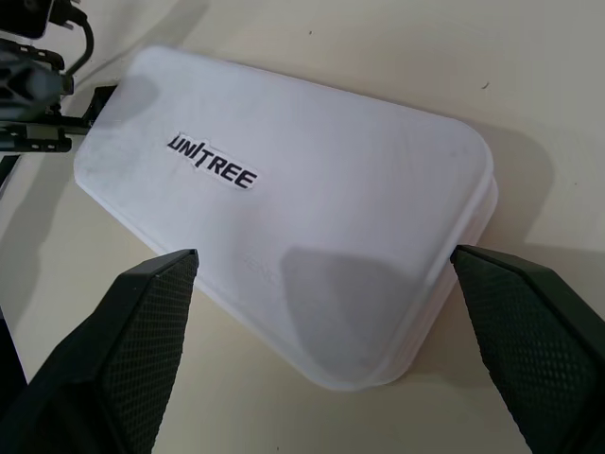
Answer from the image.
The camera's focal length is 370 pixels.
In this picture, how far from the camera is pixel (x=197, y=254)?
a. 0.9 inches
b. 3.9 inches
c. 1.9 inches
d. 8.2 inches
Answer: b.
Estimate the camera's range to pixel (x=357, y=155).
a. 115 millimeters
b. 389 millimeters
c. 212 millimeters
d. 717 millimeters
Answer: a.
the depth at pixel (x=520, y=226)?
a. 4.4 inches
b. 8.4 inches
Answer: a.
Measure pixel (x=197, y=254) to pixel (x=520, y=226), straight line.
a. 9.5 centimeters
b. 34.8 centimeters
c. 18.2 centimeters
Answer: a.
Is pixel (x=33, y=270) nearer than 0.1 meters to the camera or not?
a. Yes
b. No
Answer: b.
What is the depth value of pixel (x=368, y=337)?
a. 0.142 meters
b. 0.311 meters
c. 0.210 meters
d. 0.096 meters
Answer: d.
